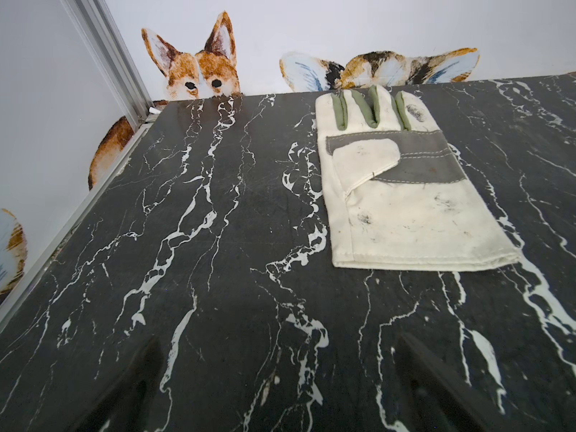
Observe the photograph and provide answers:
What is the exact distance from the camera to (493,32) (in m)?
0.329

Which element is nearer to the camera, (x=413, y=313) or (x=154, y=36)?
(x=413, y=313)

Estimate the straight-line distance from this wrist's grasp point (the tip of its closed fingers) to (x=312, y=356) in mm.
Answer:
70

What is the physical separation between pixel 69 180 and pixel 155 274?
9.05 inches

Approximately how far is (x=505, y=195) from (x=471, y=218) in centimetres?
5.3

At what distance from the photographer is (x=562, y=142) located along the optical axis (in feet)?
0.841

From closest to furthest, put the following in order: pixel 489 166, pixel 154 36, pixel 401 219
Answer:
pixel 401 219 → pixel 489 166 → pixel 154 36

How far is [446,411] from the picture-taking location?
0.075 metres

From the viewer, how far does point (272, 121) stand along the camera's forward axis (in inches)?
12.91

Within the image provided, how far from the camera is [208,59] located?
14.50 inches

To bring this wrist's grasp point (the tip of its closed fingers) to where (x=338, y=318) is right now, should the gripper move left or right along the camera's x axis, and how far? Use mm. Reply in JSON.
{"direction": "right", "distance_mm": 37}

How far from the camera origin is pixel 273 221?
223 millimetres

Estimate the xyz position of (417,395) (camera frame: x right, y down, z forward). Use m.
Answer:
(0.046, 0.059, 0.088)

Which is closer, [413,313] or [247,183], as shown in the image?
[413,313]

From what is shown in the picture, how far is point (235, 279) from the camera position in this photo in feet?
0.625

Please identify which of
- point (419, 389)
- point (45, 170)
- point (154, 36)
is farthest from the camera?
point (154, 36)

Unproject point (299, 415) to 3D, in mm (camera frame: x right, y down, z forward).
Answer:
(6, 104, 138)

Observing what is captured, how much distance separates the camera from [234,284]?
0.616ft

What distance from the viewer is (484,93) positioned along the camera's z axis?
32.5cm

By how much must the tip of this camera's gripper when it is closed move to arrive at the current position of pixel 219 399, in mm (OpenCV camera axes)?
(-38, 53, 48)

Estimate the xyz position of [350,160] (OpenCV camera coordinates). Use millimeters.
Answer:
(63, -53, 245)

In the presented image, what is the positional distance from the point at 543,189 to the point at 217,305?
29.4 centimetres

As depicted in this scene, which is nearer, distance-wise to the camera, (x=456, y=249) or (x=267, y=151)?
(x=456, y=249)

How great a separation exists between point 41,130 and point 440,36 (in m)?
0.526

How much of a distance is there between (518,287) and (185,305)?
0.776 feet

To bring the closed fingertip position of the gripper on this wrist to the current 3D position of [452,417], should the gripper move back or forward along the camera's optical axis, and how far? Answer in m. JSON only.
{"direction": "back", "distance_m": 0.024}

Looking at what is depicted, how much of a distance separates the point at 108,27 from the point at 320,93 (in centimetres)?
32.2
